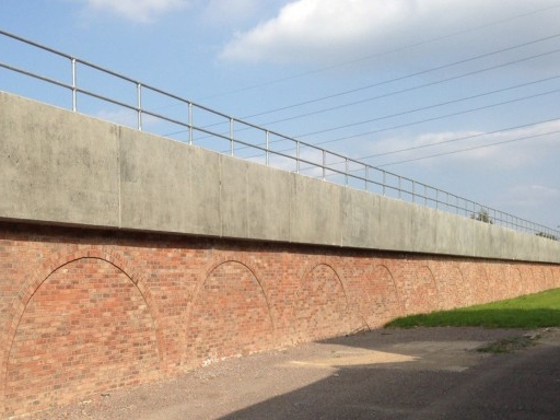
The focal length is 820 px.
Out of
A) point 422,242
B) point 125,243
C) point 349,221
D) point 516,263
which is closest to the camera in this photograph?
point 125,243

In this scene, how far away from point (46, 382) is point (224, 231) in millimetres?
5462

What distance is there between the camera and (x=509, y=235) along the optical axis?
45.5m

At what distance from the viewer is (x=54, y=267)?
1060cm

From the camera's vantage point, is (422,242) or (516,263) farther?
(516,263)

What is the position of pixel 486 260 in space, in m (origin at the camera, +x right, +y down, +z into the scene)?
(9.78, 2.43, 40.48)

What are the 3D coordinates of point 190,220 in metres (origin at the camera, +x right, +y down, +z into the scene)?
(-1.51, 0.18, 13.83)

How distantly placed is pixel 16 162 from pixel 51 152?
2.32ft

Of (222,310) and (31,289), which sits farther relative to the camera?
(222,310)

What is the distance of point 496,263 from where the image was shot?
4293 cm

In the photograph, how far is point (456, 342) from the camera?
20.0 m

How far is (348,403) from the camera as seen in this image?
36.5 ft

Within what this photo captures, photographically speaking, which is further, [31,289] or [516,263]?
[516,263]

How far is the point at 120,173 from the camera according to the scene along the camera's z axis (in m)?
11.9

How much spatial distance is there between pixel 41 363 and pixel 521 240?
42.5m

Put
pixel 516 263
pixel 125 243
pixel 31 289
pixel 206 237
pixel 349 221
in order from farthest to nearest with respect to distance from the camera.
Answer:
pixel 516 263, pixel 349 221, pixel 206 237, pixel 125 243, pixel 31 289

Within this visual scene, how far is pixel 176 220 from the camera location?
13370 mm

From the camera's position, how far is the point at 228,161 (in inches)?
608

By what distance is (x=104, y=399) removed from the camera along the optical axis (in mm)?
11339

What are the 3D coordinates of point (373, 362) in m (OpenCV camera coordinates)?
(1.74, 2.87, 15.69)

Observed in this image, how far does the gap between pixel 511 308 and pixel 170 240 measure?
2241cm

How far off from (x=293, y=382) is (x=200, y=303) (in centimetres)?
247

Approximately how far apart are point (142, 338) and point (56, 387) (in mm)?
2277
